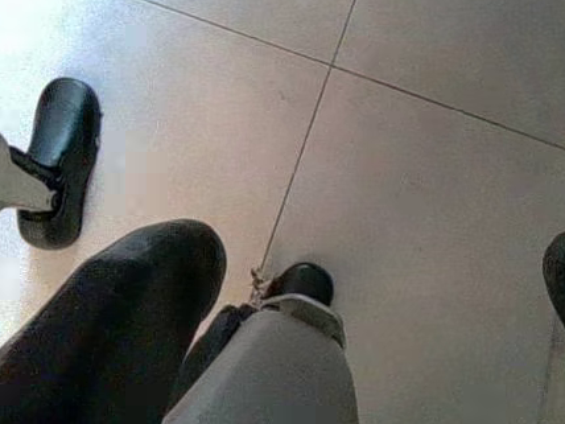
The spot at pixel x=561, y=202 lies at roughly 0.596m from the camera.
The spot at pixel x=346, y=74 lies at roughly 0.603m from the camera.
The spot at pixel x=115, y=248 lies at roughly 0.086m from the camera.
